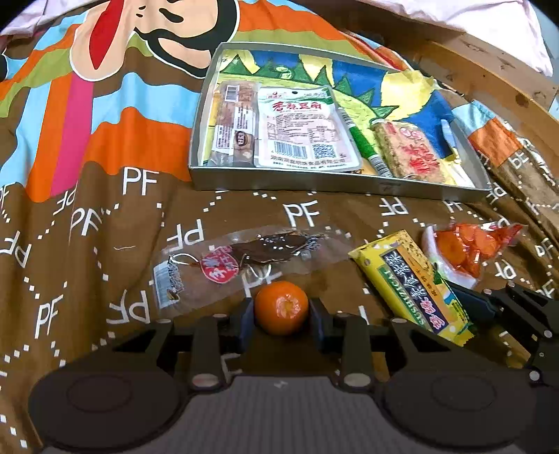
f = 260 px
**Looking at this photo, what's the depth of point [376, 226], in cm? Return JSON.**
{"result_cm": 21.9}

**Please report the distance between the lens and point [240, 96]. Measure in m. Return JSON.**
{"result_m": 0.242}

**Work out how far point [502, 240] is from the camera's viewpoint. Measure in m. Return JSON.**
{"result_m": 0.196}

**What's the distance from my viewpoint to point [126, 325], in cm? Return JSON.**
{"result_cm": 12.0}

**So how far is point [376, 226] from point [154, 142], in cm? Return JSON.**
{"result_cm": 21.7}

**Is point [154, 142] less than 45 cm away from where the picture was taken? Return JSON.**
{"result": true}

